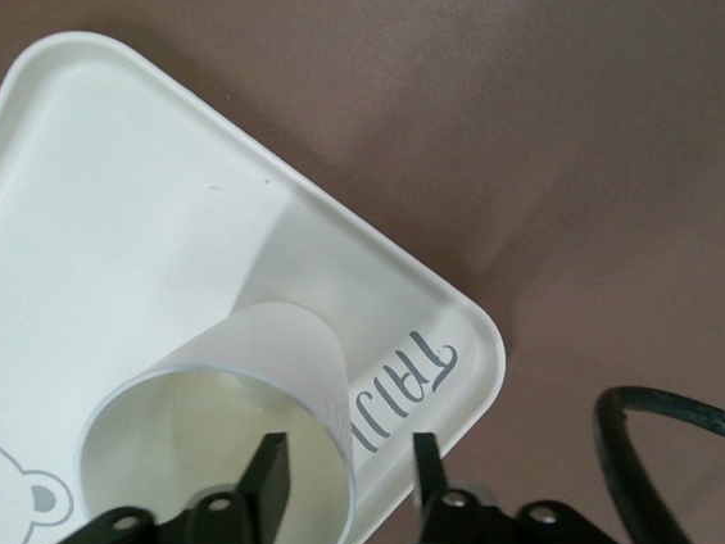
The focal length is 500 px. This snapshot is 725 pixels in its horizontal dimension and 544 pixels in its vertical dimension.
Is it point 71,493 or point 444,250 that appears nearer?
point 444,250

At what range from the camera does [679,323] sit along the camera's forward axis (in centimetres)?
20.1

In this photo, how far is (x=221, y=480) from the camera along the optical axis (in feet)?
0.607

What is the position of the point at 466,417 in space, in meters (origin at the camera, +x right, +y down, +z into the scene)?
(0.044, 0.061, 0.207)

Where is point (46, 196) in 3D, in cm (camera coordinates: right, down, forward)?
(-12.6, -3.0, 20.2)

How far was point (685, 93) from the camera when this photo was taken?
0.179m

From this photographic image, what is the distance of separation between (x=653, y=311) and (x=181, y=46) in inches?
8.42

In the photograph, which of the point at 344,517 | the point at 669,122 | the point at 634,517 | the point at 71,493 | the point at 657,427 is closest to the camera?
the point at 634,517

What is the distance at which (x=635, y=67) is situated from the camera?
0.178 m

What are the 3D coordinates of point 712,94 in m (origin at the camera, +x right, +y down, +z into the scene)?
(0.130, -0.066, 0.178)

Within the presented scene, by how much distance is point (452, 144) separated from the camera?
0.189 metres

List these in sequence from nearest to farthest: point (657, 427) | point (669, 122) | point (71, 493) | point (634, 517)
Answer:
point (634, 517), point (669, 122), point (657, 427), point (71, 493)

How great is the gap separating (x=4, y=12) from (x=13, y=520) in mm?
230

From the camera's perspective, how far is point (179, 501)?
0.544 ft

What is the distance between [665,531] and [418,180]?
0.478 feet

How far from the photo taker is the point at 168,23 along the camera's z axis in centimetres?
18.6

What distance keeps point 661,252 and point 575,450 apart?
96 mm

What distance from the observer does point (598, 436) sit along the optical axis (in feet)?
0.357

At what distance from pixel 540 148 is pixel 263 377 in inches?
5.21

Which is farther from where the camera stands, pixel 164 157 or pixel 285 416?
pixel 285 416

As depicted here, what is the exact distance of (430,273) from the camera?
0.195 metres

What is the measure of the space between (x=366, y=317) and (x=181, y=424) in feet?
0.267
